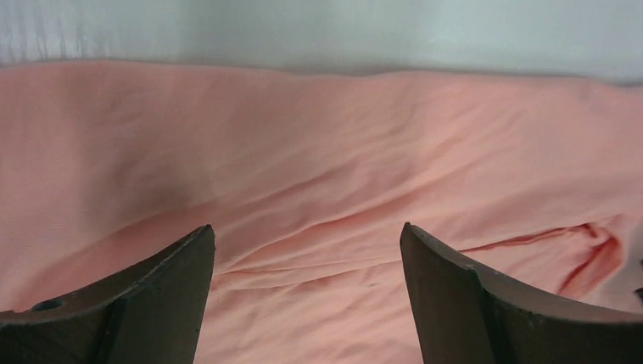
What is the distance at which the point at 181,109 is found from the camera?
0.142 m

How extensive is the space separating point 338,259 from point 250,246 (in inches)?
1.96

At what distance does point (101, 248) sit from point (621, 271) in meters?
0.400

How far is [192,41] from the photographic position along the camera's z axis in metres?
0.136

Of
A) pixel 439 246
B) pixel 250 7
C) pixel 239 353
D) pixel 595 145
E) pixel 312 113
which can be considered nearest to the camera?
pixel 439 246

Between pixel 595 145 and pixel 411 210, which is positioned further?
pixel 595 145

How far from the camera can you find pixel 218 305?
17.8cm

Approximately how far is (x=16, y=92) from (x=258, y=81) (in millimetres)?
83

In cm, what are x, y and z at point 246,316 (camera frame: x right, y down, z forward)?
(-3.9, 7.0, 18.7)

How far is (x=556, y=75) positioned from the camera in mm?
217

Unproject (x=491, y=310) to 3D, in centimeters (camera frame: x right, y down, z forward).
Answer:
(3.5, 2.7, 7.6)

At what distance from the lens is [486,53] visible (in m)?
0.192

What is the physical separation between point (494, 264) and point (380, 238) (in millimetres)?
98

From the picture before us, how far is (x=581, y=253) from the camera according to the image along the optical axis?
0.285m

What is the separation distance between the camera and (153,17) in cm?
12.9

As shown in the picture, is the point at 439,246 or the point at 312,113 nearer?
the point at 439,246

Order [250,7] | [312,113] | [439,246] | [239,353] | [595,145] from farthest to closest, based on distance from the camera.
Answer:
[595,145] → [239,353] → [312,113] → [250,7] → [439,246]

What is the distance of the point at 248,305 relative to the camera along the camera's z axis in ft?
0.606

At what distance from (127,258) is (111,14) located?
0.095m

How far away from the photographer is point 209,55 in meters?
0.140

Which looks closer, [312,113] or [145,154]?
[145,154]

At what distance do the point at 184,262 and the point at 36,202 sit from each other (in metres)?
0.070

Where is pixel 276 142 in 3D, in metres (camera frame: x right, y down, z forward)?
(-0.020, -0.017, 0.162)
